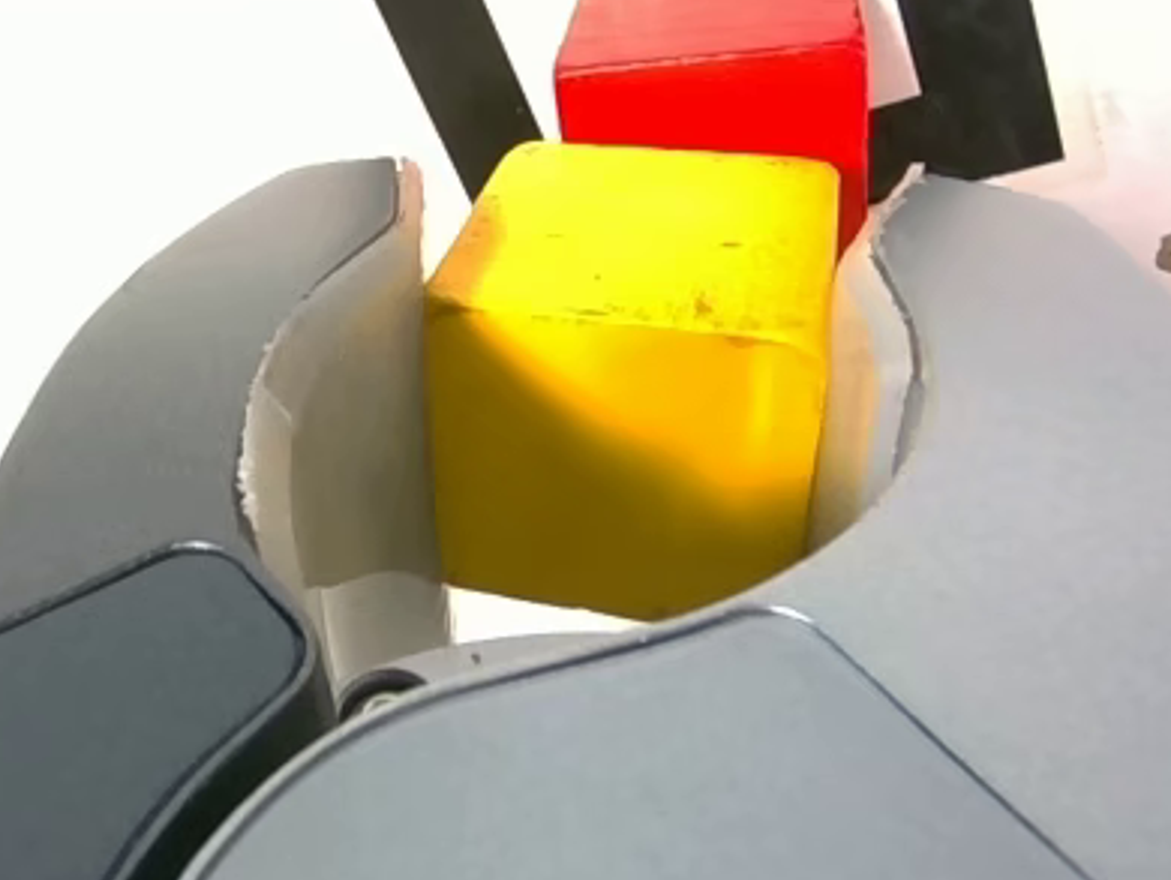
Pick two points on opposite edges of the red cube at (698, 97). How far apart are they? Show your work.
Actual size ≈ 3.9 cm
Edge pixels: (556, 97), (866, 97)
Size in pixels = 866 - 556 = 310 px
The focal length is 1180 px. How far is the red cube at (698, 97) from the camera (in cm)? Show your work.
Distance = focal length * actual size / size in pixels = 1180 * 3.9 / 310 = 14.8 cm
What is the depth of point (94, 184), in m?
0.24
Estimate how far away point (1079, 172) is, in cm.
18.6
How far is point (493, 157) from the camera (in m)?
0.21
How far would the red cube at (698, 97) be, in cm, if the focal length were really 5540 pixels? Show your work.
Distance = focal length * actual size / size in pixels = 5540 * 3.9 / 310 = 69.7 cm
